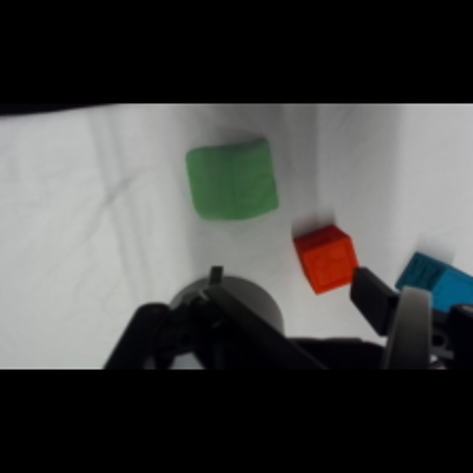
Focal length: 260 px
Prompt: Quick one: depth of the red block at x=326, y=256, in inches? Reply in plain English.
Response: The camera sees the red block at x=326, y=256 at a depth of 11.2 inches.

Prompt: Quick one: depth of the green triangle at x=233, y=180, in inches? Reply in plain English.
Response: The camera sees the green triangle at x=233, y=180 at a depth of 11.1 inches.

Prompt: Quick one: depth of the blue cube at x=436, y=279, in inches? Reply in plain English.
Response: The camera sees the blue cube at x=436, y=279 at a depth of 11.7 inches.

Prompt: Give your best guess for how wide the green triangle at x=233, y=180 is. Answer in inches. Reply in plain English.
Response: Edge to edge, the green triangle at x=233, y=180 spans 3.7 inches.

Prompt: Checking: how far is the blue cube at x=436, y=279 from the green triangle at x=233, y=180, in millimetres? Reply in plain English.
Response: The distance from the blue cube at x=436, y=279 to the green triangle at x=233, y=180 is 261 millimetres.

